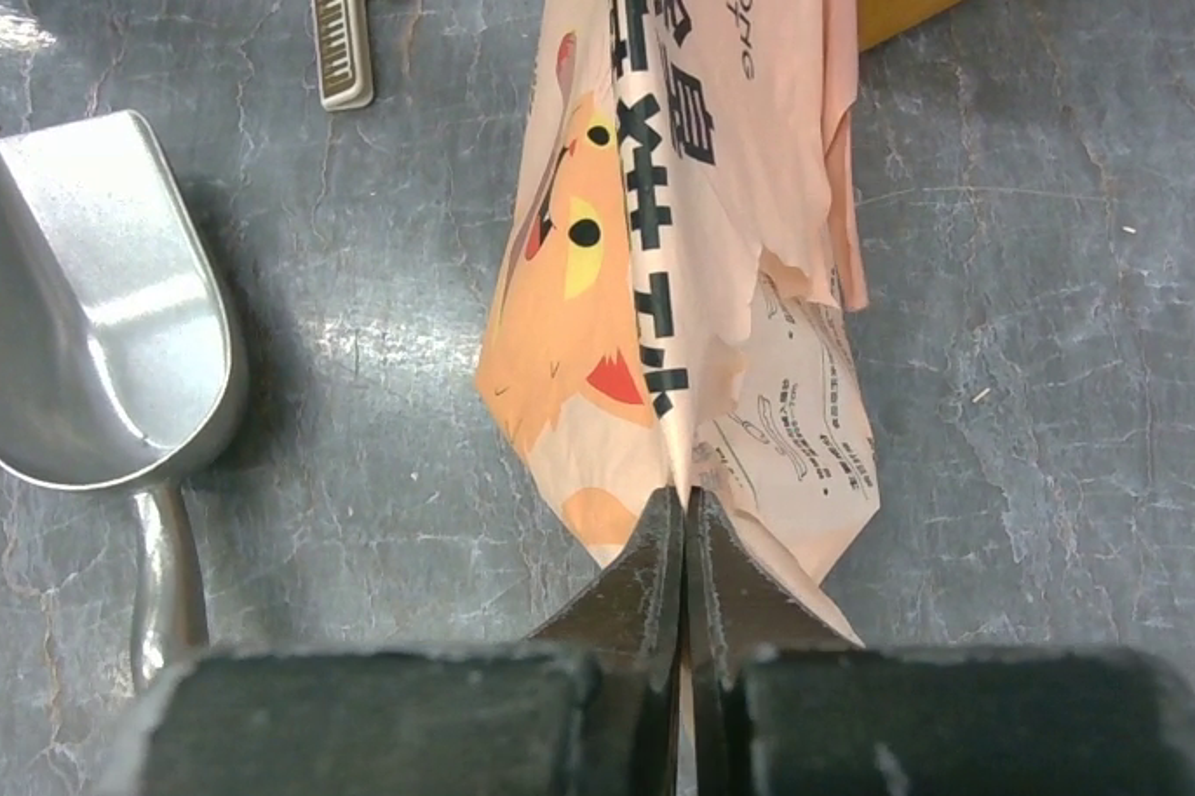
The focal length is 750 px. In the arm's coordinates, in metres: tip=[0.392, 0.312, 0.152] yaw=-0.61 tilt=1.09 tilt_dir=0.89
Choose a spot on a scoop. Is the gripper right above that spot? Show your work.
Scoop: at (105, 340)
Where the gripper would land: (643, 540)
Error right in the picture ≈ -0.203 m
Error up in the picture ≈ 0.075 m
Picture right, in the arm's axes = (cos(yaw), sin(yaw)) = (cos(-0.61), sin(-0.61)) = (0.820, -0.573)
Picture up, in the arm's axes = (-sin(yaw), cos(yaw)) = (0.573, 0.820)
Move = error right × picture right + error up × picture up = -0.203 × (0.820, -0.573) + 0.075 × (0.573, 0.820) = (-0.123, 0.178) m
Target = tip + move = (0.392, 0.312) + (-0.123, 0.178) = (0.269, 0.490) m
Length of the move = √((-0.123)² + 0.178²) = 0.216 m
Lined up (within 0.02 m)? 0.216 ≥ 0.02, so no
